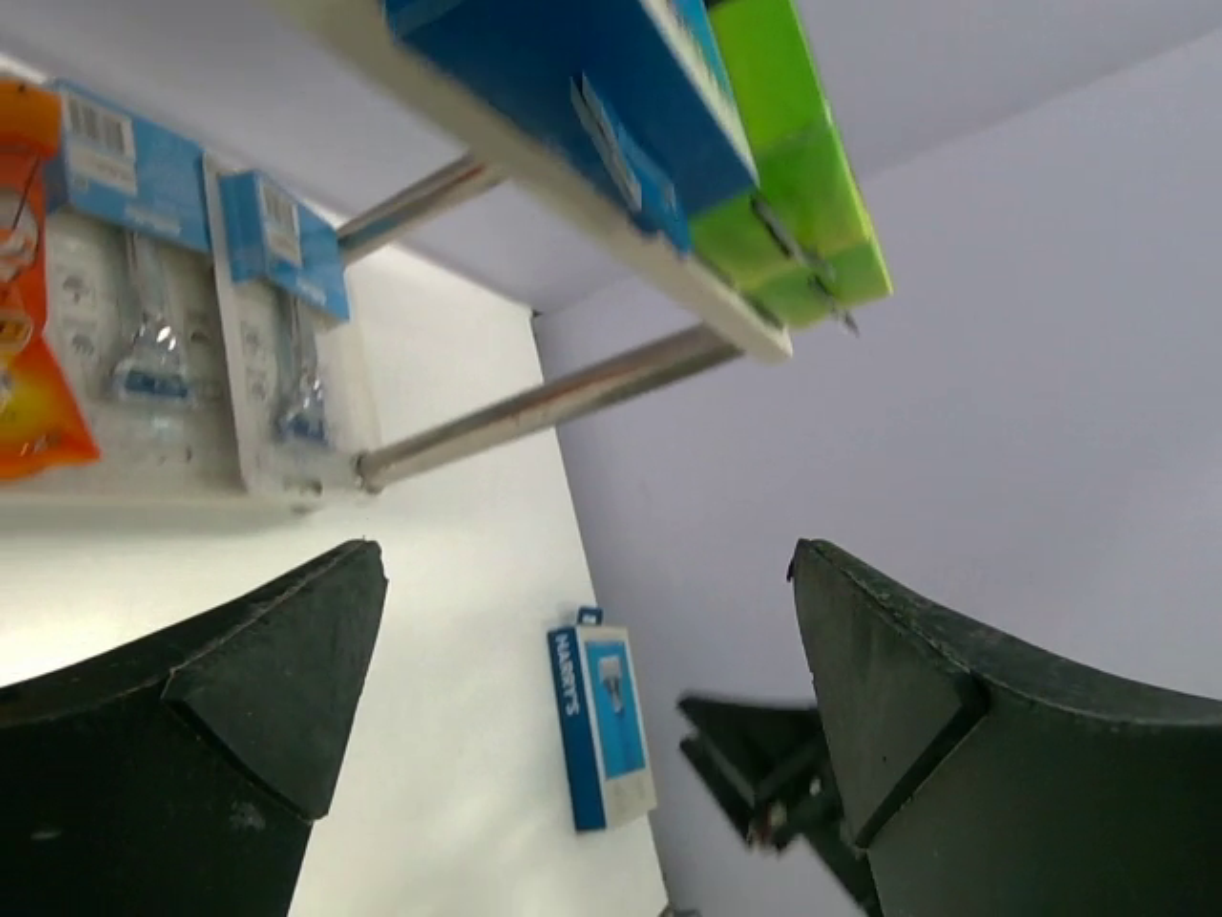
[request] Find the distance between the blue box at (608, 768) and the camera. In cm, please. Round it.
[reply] 71
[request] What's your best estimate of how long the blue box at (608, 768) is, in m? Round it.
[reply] 0.19
